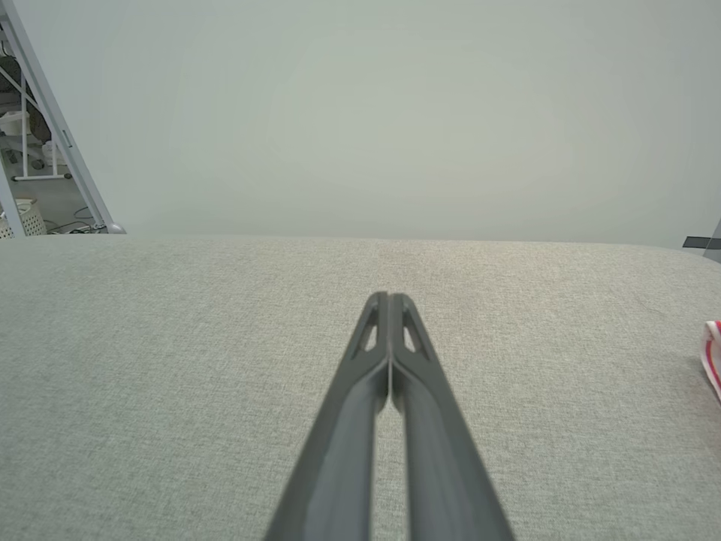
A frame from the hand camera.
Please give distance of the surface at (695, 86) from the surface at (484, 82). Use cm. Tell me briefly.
27.1 centimetres or so.

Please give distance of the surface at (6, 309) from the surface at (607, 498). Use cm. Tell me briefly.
54.6 centimetres or so.

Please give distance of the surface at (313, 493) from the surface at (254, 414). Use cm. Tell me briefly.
21.7 centimetres or so.

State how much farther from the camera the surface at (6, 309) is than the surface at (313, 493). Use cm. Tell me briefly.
My estimate is 33.0 centimetres.

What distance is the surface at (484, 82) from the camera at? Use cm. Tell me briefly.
Approximately 51.1 centimetres.

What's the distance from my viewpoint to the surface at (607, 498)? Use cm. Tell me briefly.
The camera is 19.1 centimetres from the surface at (607, 498).

